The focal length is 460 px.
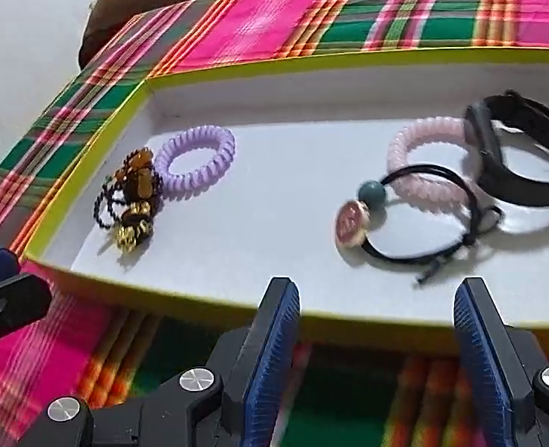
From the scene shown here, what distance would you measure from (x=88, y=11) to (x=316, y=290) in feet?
5.544

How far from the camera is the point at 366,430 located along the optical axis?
0.149 meters

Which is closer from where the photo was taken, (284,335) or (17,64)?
(284,335)

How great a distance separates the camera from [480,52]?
20.6cm

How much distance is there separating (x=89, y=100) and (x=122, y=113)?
0.439ft

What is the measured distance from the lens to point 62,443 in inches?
2.70

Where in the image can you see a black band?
(526, 152)

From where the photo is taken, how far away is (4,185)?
1.138 feet

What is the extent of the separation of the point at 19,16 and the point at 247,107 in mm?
1424

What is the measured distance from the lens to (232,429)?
78mm

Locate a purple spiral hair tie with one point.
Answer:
(194, 161)

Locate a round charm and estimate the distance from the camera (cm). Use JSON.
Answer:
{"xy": [352, 223], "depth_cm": 19.1}

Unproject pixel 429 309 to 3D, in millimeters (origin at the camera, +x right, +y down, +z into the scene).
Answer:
(58, 34, 167)

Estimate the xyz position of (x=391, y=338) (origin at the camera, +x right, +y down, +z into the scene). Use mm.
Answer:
(38, 40, 149)

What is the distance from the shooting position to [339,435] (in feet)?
0.496

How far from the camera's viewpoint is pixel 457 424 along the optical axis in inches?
5.43

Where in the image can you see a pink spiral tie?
(421,135)

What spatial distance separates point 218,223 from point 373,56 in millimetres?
120

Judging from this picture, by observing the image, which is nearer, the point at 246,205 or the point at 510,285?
the point at 510,285

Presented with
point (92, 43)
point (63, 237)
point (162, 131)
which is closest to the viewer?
point (63, 237)

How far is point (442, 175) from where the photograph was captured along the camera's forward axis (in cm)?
18.8
